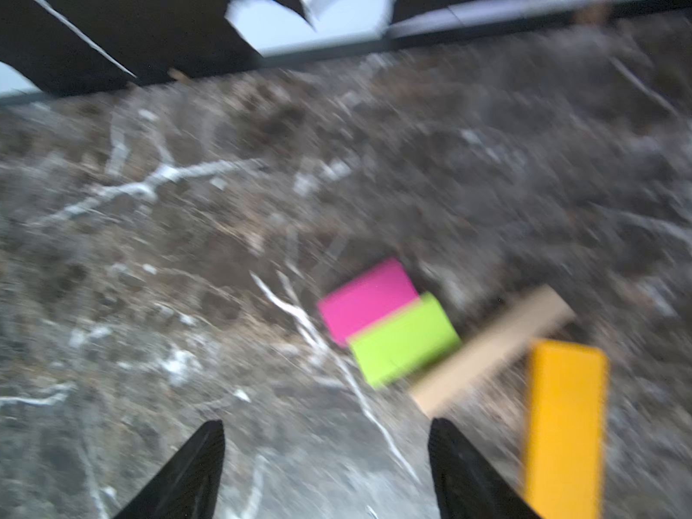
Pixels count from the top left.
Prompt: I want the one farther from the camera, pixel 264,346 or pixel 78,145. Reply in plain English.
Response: Comparing how far pixel 264,346 and pixel 78,145 are from the camera, the farther is pixel 78,145.

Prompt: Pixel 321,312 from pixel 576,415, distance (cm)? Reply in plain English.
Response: The actual distance between pixel 321,312 and pixel 576,415 is close to 15.2 centimetres.

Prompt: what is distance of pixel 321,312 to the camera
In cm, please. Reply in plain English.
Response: The range from the camera to pixel 321,312 is 21.2 centimetres.

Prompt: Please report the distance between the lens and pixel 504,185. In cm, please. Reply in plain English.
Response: The range from the camera to pixel 504,185 is 20.4 centimetres.

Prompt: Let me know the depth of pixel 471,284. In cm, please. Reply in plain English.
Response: The depth of pixel 471,284 is 19.6 centimetres.

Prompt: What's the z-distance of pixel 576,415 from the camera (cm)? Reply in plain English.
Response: Pixel 576,415 appears at a camera distance of 16.0 centimetres.

